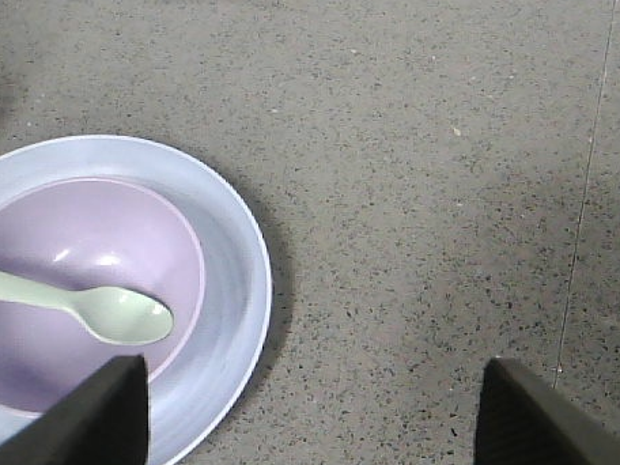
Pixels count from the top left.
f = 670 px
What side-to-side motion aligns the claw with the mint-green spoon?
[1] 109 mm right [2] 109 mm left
2

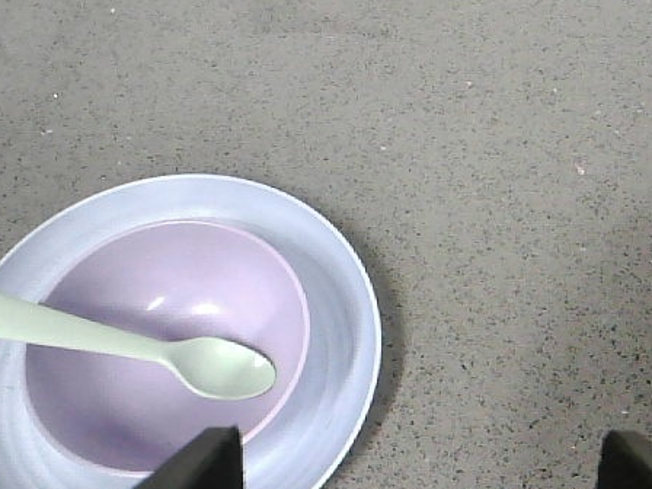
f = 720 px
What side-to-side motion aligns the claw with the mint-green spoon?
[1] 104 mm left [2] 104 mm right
1

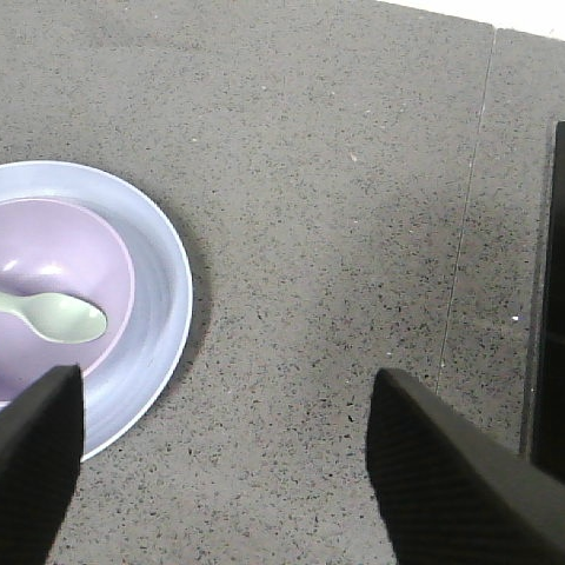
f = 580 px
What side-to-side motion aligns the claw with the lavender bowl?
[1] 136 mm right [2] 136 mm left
2

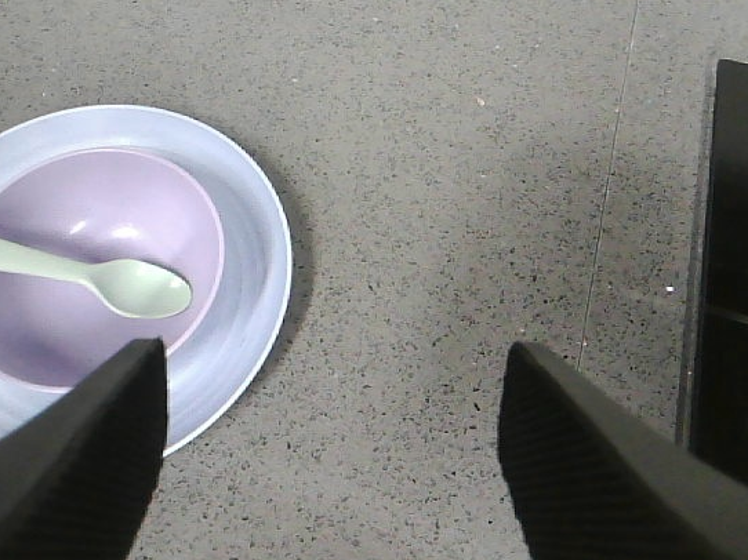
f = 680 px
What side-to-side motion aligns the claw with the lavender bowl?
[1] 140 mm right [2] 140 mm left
2

